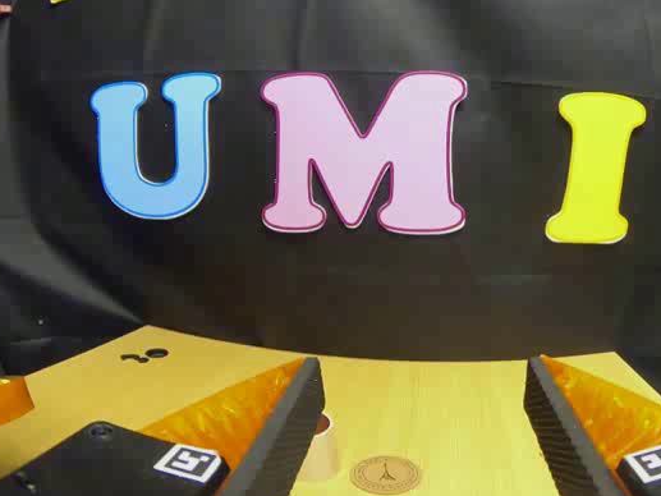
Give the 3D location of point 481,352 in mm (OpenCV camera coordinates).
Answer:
(291, 248, 770)

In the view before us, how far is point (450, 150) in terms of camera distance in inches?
25.70

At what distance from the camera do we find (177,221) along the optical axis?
79.2 cm

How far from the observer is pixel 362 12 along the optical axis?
0.608 meters

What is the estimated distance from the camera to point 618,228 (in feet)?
2.062

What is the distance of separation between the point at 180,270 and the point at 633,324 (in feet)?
3.135

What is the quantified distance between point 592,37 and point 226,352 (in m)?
1.026

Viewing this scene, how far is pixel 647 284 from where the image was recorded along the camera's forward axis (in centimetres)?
65.0

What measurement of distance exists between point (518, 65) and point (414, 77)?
0.189 m

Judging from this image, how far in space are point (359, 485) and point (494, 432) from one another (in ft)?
0.711

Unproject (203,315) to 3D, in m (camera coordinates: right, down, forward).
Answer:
(-0.286, 0.175, 0.886)

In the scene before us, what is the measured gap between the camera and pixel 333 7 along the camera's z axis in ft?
2.010

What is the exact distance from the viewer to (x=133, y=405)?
0.600 m

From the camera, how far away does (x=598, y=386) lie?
105mm

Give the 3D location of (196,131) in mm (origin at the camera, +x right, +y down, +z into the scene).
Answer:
(-258, -233, 710)

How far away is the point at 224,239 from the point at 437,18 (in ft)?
2.004

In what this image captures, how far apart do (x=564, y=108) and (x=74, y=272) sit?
1145 mm

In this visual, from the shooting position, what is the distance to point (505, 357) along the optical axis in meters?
0.765

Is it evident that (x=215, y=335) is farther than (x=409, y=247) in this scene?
Yes

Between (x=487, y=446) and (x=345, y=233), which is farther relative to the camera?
(x=345, y=233)

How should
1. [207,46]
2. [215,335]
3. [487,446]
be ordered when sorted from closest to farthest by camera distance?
[487,446]
[207,46]
[215,335]

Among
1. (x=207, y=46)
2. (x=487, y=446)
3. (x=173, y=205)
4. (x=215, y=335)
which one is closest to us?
(x=487, y=446)

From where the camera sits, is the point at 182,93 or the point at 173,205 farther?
the point at 173,205
